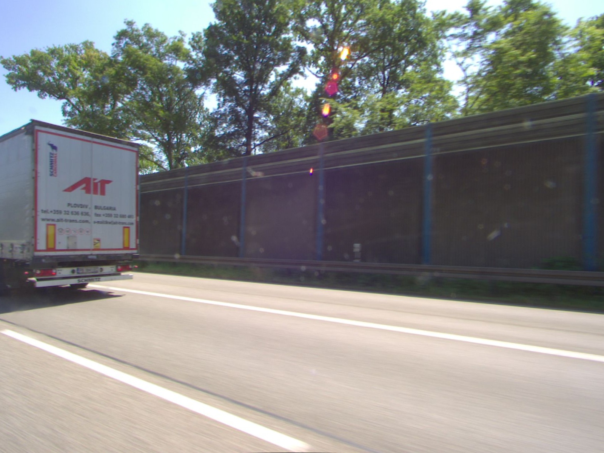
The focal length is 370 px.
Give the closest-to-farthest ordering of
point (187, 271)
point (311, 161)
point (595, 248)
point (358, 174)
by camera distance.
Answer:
point (595, 248)
point (358, 174)
point (311, 161)
point (187, 271)

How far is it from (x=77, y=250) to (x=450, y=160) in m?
10.5

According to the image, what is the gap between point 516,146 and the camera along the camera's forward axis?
34.8 feet

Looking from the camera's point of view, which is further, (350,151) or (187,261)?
(187,261)

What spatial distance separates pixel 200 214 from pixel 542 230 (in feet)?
45.3

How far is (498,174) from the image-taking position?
10.8 metres

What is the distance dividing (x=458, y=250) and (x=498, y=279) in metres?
1.99

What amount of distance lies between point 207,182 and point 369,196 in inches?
339

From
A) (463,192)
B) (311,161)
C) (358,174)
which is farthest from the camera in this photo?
(311,161)

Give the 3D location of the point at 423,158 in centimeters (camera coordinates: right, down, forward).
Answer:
(389, -208, 1203)

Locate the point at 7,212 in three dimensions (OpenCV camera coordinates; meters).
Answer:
(-7.23, -0.32, 8.90)

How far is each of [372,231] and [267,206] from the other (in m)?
4.81

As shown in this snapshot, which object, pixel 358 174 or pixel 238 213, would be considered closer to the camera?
pixel 358 174

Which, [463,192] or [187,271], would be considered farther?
[187,271]

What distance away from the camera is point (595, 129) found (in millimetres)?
9691

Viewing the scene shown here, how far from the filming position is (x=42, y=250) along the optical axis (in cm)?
786

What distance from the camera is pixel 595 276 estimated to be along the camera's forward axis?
27.3ft

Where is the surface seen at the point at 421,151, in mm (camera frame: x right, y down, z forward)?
(3841, -2322, 12103)

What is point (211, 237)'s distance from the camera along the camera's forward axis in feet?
56.9

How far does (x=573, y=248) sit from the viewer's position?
9.71 meters

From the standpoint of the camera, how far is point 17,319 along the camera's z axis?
22.7 ft

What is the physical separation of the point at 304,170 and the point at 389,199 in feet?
12.2

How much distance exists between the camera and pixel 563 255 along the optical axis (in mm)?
9787
